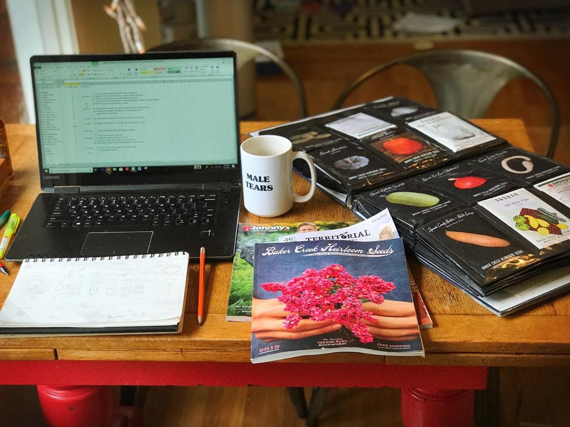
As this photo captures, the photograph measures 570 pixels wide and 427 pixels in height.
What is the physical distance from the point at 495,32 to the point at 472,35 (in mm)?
161

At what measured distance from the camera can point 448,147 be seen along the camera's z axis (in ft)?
3.85

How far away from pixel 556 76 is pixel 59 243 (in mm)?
3180

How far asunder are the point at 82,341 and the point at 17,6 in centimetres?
161

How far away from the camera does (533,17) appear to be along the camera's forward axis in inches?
167

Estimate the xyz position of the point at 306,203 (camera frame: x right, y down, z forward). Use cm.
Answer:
(4, -2, 113)

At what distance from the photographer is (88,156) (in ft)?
3.79

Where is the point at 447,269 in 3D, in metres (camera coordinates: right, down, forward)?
(0.23, 0.08, 0.91)

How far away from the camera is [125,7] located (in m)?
2.32

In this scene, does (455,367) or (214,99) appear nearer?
(455,367)

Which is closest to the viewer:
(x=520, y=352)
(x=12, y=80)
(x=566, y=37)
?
(x=520, y=352)

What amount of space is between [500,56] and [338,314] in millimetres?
1098

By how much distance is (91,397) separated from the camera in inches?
41.6

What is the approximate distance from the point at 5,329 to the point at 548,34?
3944 mm

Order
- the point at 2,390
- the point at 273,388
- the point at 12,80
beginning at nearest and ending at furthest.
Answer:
the point at 2,390 < the point at 273,388 < the point at 12,80

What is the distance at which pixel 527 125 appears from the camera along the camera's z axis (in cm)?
305

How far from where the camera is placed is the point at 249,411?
1.63m

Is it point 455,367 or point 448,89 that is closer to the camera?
point 455,367

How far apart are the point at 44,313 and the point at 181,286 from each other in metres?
0.18

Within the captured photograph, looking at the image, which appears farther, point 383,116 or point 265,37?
point 265,37

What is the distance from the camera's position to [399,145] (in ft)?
3.88

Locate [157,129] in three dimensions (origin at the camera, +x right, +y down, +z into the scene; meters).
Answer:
(-0.23, -0.15, 1.14)

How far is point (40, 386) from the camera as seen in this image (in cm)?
105
